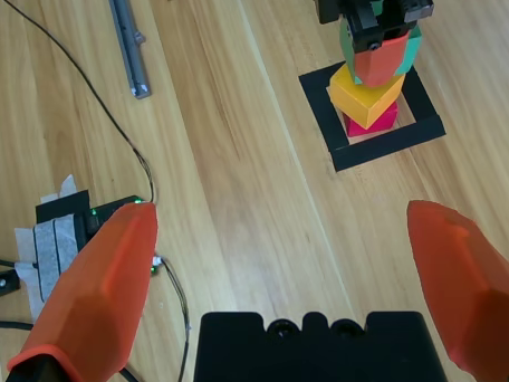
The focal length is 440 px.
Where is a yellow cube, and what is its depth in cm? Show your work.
Pixel: (361, 102)
Edges: (329, 92), (392, 103)
Apparent size = √((392 - 329)² + (103 - 92)²) = 64 px
True size ≈ 5.0 cm
Depth = focal length × true size / apparent size = 440 × 5.0 / 64 = 34.4 cm
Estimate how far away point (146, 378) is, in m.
0.371
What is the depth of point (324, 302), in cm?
36.5
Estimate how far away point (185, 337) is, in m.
0.373
